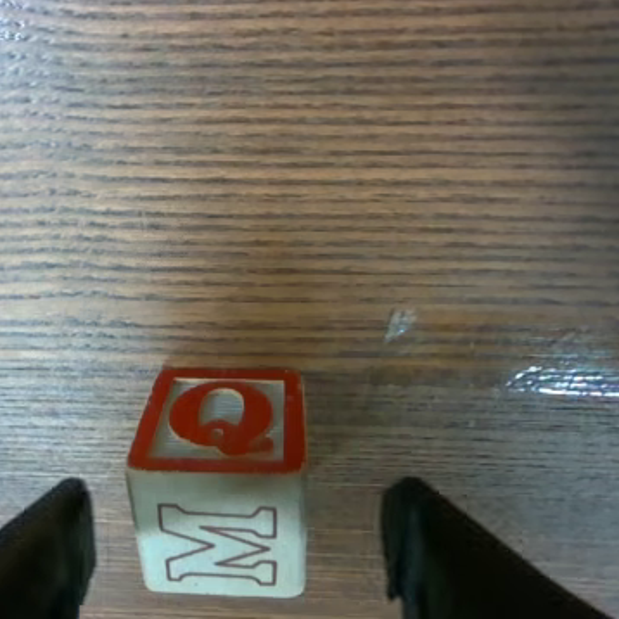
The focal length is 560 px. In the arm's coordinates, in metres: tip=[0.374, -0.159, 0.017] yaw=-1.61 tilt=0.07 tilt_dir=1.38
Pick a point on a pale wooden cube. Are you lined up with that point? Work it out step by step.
Pale wooden cube: at (216, 481)
Going straight down, the gripper lands at: (240, 507)
Offset right in the picture ~ -0.003 m
Offset up in the picture ~ 0.009 m
Picture right, in the arm's axes = (cos(yaw), sin(yaw)) = (cos(-1.61), sin(-1.61)) = (-0.039, -0.999)
Picture up, in the arm's axes = (-sin(yaw), cos(yaw)) = (0.999, -0.039)
Move = offset right * picture right + offset up * picture up = -0.003 * (-0.039, -0.999) + 0.009 * (0.999, -0.039) = (0.009, 0.003) m
Target = tip + move = (0.374, -0.159) + (0.009, 0.003) = (0.383, -0.156) m
Distance to move = sqrt(0.009**2 + 0.003**2) = 0.009 m
Lined up (within 0.02 m)? 0.009 < 0.02, so yes
